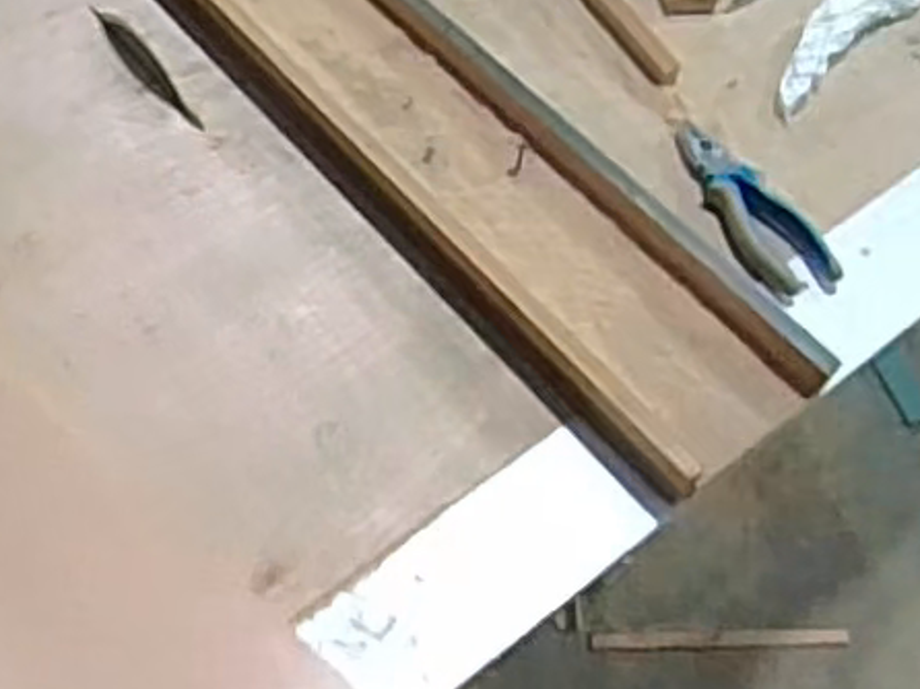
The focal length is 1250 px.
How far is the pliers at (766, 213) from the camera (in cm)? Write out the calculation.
Edges: (674, 130), (835, 291)
Real size across the line of sight ≈ 16.2 cm
Size in pixels = √((835 − 674)² + (291 − 130)²) = 228 px
Distance from the camera = focal length × real size / size in pixels = 1250 × 16.2 / 228 = 88.8 cm
